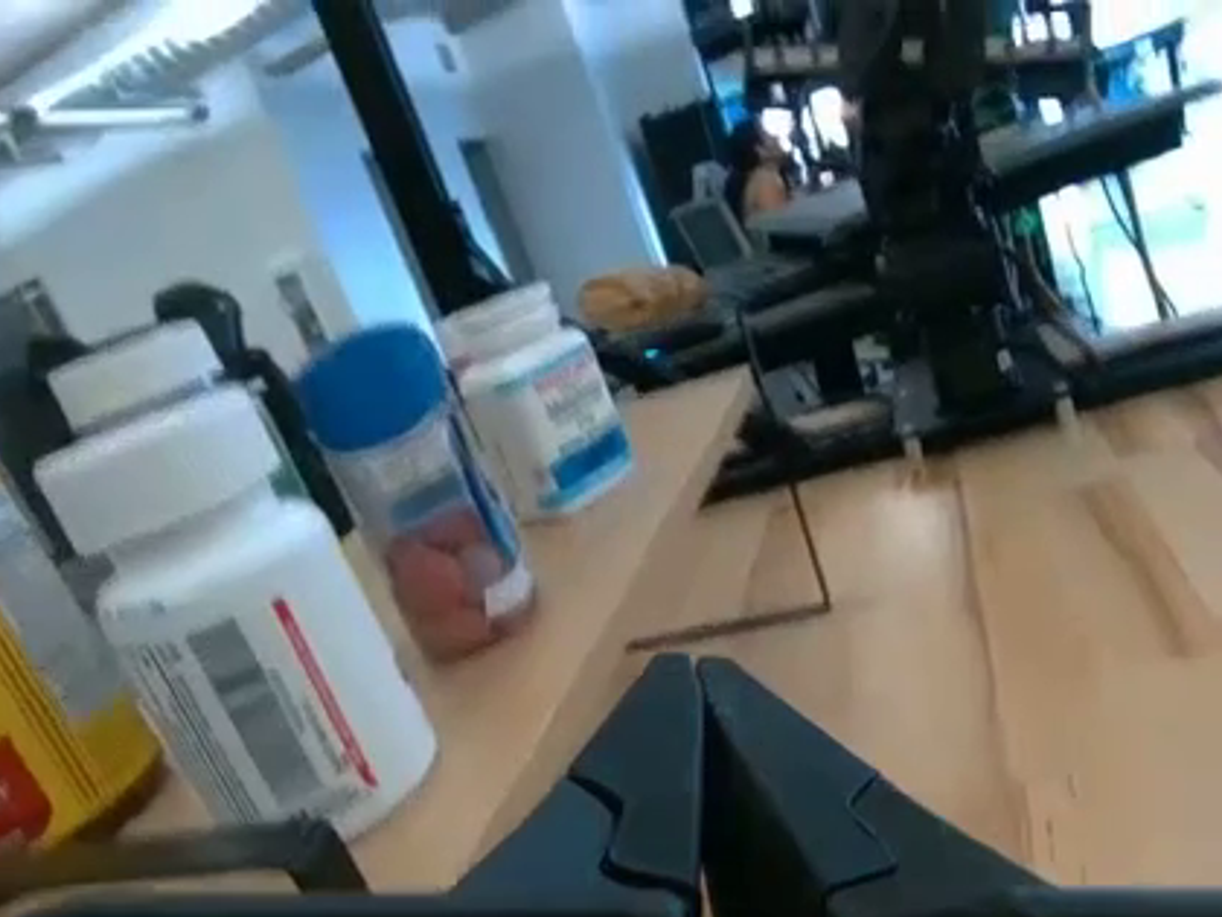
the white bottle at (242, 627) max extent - 9.5 centimetres
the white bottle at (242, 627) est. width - 4.7 centimetres
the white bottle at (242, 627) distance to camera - 18.4 centimetres
